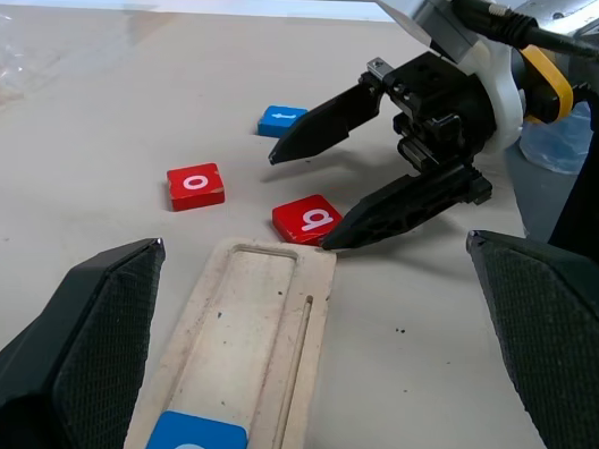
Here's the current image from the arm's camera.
Input: How far does pixel (256, 95) lie from the point of view of this shot?
Output: About 0.370 m.
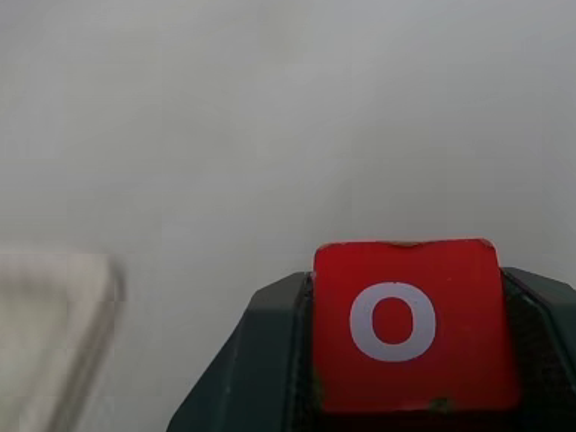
Input: How far does pixel (195, 287) lie from the point of view of this shot?
Output: About 0.104 m.
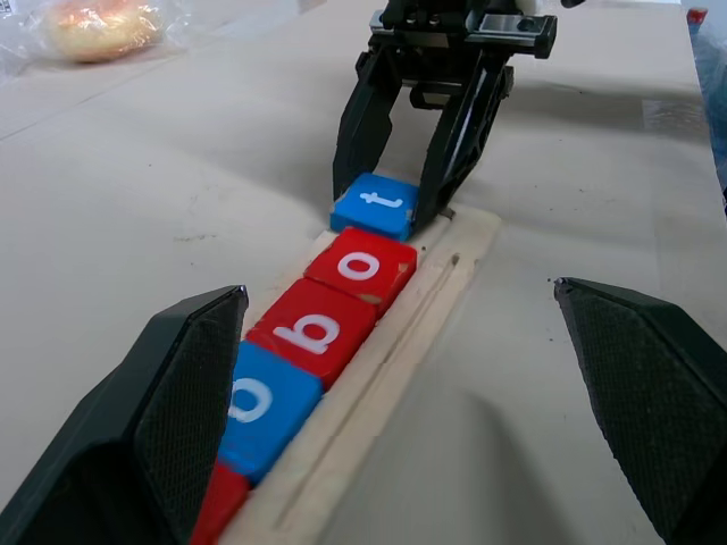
Input: How far does pixel (598, 97) lie from the point of view of this shot?
Output: About 0.287 m.
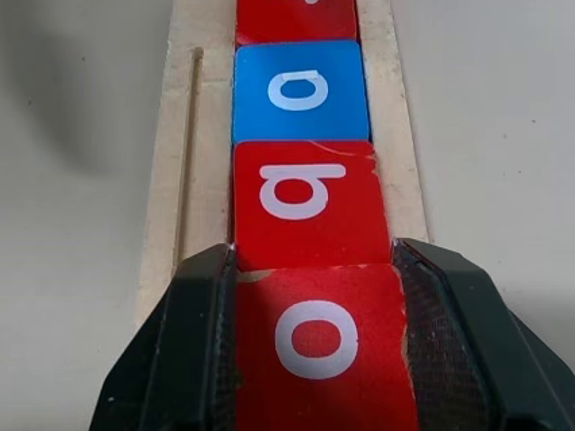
Input: How far does pixel (70, 319) lie from the point of view of this shot?
Output: About 0.112 m.
